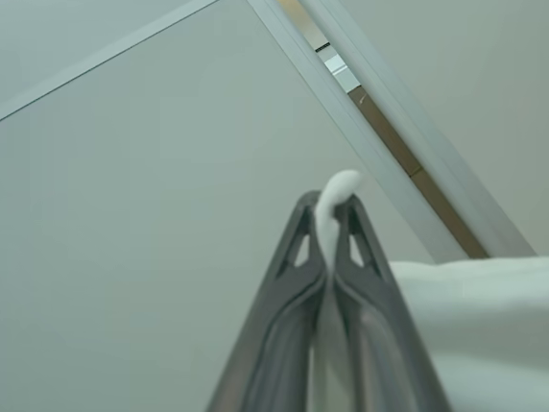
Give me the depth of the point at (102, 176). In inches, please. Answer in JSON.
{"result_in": 21.3}
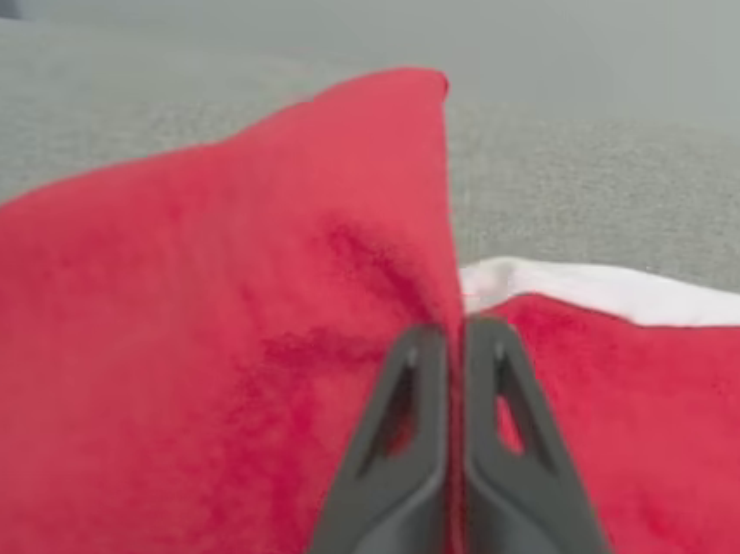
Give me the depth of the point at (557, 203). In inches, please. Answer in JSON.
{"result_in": 12.0}
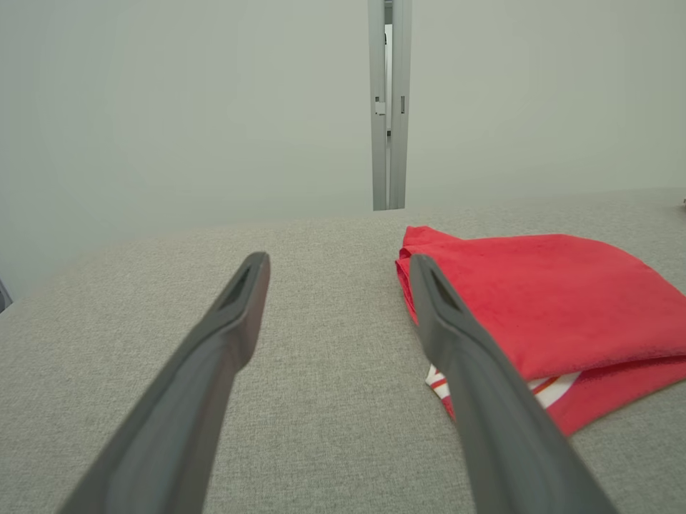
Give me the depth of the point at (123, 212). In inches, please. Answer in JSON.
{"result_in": 31.4}
